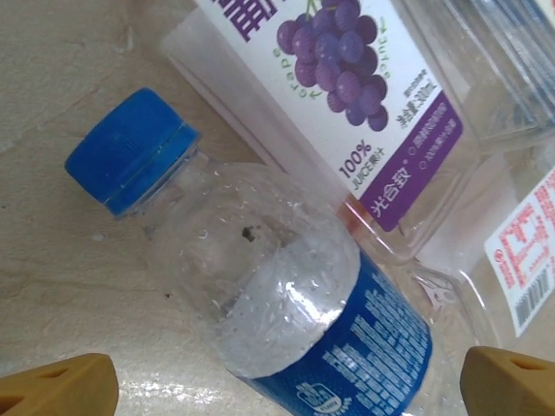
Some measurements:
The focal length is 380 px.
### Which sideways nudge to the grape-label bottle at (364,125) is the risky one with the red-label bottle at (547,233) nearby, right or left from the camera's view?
Right

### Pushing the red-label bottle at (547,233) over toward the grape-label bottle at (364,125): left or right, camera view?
Left

